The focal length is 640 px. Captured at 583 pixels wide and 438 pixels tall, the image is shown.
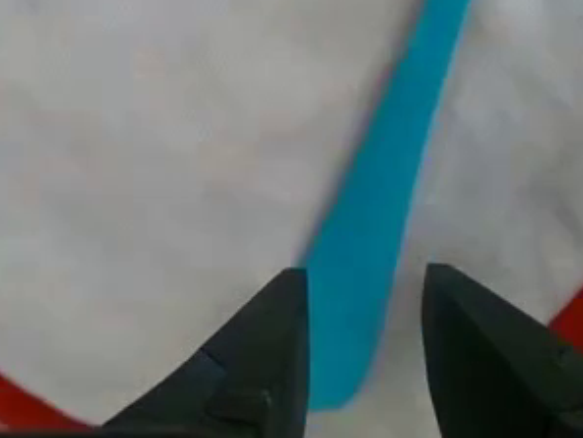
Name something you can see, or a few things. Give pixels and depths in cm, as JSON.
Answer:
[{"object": "napkin", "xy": [154, 122], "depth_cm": 11.0}]

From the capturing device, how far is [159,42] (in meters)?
0.104

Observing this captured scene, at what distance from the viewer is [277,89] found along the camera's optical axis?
4.15 inches

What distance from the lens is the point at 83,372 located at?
130 mm

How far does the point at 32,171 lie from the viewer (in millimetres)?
116

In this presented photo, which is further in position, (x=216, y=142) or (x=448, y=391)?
(x=216, y=142)

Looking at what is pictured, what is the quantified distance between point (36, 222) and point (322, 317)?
5.6 centimetres

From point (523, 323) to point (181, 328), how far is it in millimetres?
67

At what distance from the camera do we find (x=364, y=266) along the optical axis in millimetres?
114

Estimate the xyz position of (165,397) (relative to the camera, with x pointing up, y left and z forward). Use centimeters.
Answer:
(-1.8, 1.2, 6.5)

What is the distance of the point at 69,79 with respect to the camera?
108mm

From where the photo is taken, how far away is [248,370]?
7.0cm

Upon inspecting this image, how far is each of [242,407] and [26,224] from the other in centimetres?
7.5

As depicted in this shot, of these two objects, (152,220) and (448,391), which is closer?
(448,391)

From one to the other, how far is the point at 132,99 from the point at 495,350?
0.233ft

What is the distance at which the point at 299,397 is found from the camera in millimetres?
87

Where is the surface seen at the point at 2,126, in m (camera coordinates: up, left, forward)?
(0.016, 0.051, 0.113)
